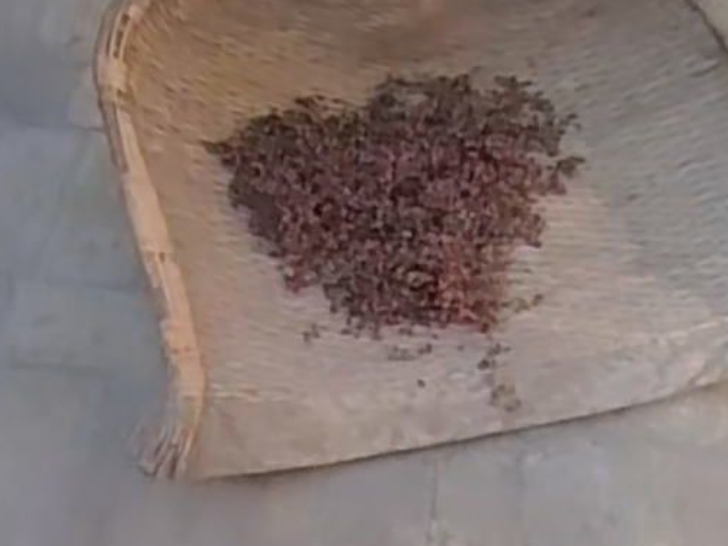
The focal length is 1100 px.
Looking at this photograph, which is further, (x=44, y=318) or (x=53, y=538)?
(x=44, y=318)

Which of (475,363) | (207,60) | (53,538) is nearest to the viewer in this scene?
(53,538)

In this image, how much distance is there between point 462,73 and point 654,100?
0.721ft

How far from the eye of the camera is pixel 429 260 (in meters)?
1.11

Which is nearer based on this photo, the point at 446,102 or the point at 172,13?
the point at 172,13

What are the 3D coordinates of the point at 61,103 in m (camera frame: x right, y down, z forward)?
(-0.340, -0.190, 1.234)

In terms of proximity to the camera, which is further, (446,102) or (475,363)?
(446,102)

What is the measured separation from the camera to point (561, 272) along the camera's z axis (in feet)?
3.77

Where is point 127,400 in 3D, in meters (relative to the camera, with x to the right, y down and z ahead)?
(-0.221, 0.119, 1.016)

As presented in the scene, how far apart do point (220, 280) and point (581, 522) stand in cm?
40.0

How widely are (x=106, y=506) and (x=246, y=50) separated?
20.76 inches

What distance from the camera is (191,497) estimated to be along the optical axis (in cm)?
97.0

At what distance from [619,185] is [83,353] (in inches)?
23.67

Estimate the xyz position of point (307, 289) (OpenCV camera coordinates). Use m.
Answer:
(-0.056, 0.017, 1.087)

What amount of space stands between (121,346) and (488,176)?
432 mm

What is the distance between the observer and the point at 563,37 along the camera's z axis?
128.8 cm

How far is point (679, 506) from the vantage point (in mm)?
1030

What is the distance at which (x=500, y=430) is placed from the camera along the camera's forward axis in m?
1.04

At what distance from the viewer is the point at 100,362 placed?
1.04 metres

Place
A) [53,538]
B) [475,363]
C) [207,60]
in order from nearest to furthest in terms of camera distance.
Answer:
[53,538] → [475,363] → [207,60]

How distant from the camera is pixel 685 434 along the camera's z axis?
1078mm

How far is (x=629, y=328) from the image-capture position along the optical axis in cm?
111.1

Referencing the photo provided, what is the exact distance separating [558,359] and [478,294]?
0.10 metres
